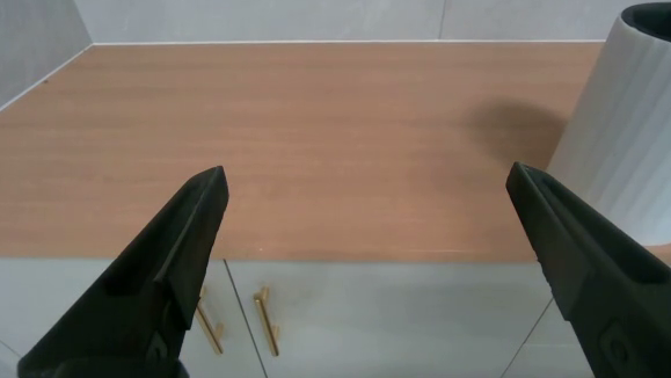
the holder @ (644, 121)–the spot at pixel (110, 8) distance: 97 cm
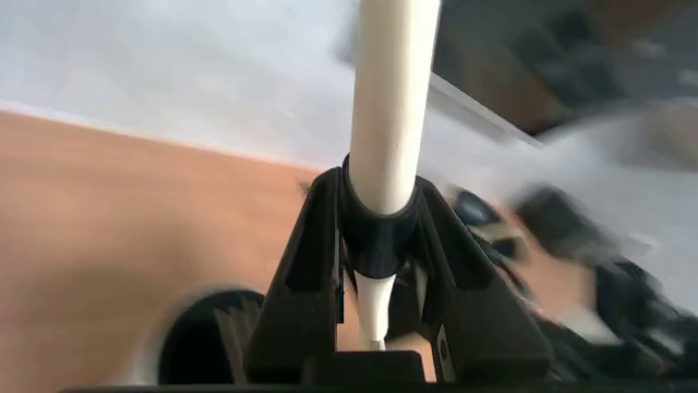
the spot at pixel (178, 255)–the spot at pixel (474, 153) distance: 107 cm
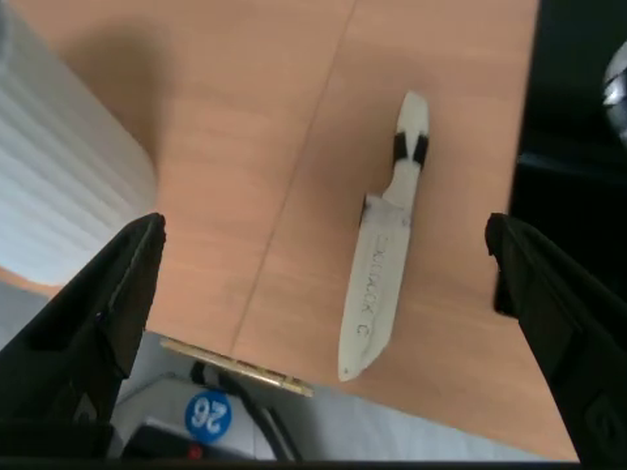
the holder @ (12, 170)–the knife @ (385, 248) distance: 28 cm
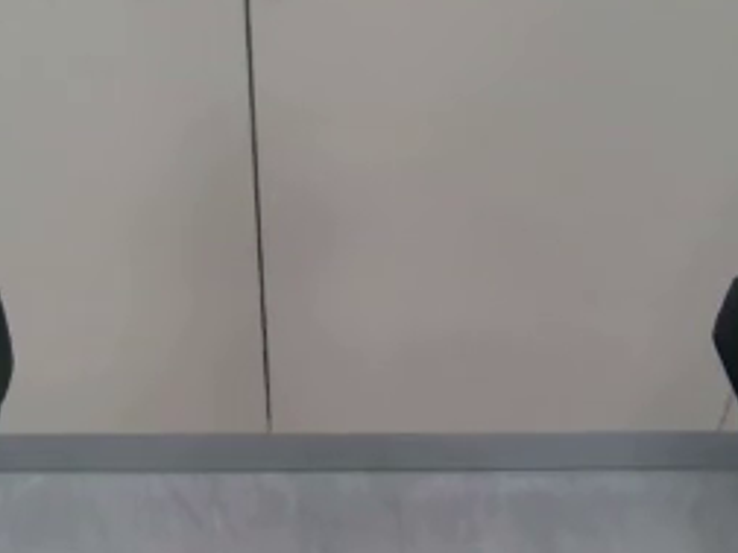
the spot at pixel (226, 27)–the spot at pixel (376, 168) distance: 15 cm
